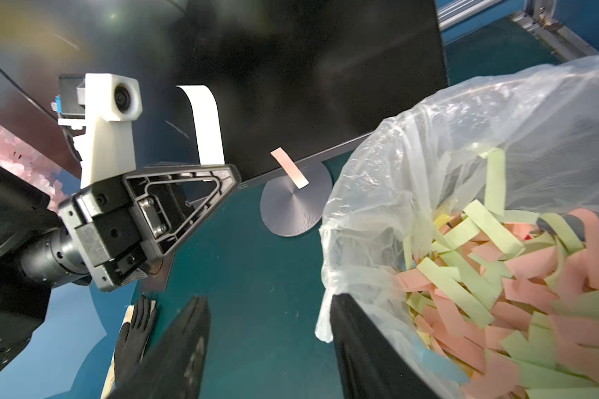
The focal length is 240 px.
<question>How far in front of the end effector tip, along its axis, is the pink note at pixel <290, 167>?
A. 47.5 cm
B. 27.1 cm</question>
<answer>B.</answer>
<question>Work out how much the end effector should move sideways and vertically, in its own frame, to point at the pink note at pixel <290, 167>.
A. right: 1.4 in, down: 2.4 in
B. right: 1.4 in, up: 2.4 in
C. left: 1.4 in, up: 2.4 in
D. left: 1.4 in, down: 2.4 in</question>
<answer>A.</answer>
